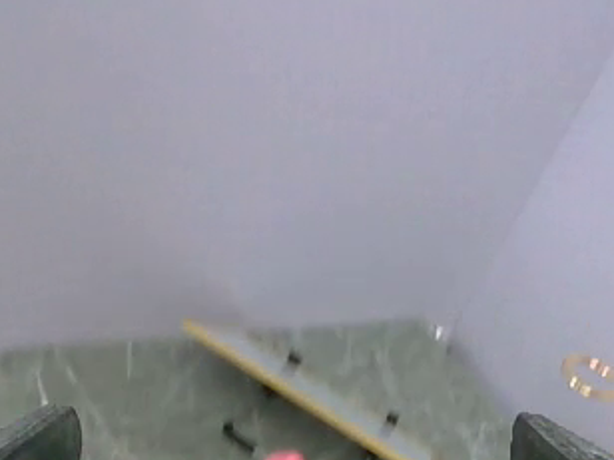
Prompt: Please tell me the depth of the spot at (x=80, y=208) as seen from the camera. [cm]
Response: 81.0 cm, roughly.

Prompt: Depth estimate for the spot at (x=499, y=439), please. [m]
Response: Approximately 1.022 m.

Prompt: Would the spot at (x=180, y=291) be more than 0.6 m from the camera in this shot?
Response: Yes.

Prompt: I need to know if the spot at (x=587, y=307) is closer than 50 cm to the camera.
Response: No.

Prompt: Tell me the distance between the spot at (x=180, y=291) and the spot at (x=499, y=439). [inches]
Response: Looks like 18.4 in.

